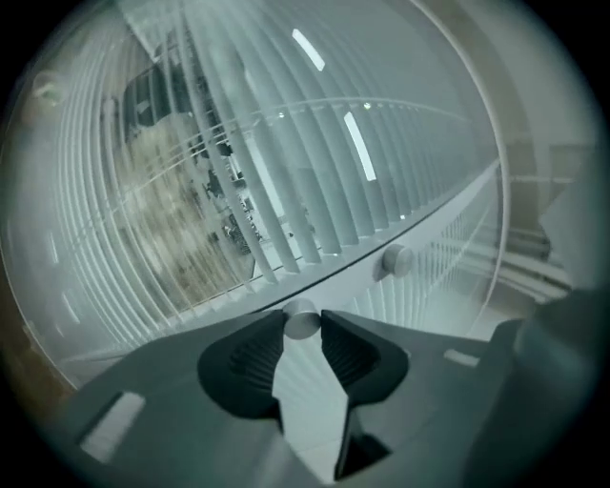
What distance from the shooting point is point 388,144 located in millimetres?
132

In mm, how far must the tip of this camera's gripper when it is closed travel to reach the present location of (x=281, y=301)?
27

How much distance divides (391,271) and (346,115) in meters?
0.158

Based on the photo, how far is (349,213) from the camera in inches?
5.36

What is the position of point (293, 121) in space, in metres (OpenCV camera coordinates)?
(-0.010, -0.108, 0.105)

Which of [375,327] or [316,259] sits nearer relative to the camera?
[375,327]

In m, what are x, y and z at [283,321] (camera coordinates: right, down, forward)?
(-0.016, 0.060, 0.100)

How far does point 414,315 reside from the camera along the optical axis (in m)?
0.237

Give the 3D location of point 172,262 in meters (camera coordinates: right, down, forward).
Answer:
(-0.121, 0.018, 0.104)

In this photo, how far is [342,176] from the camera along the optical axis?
0.126 m

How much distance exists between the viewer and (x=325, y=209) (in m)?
0.128

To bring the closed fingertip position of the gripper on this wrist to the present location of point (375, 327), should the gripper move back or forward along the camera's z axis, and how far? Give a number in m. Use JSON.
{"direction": "back", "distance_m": 0.044}

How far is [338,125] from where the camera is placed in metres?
0.114

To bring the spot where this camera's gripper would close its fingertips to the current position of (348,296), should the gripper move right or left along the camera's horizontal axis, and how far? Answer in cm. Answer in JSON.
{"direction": "right", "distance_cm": 3.1}

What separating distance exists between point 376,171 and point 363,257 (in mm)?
95

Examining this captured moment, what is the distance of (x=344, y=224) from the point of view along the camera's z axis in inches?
5.43

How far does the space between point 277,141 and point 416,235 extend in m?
0.170

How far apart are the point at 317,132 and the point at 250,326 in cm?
15.9

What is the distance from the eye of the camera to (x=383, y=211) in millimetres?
148

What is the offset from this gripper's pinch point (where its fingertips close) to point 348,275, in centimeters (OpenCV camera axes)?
(2.9, -2.5, 0.8)

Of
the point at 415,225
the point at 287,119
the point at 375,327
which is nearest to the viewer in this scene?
the point at 375,327

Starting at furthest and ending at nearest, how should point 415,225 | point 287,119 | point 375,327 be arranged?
point 415,225 > point 287,119 > point 375,327

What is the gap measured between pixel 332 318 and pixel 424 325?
0.370 meters

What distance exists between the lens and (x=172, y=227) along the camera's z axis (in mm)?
100

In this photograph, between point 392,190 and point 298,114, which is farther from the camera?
point 392,190

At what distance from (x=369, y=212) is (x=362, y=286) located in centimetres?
7.7
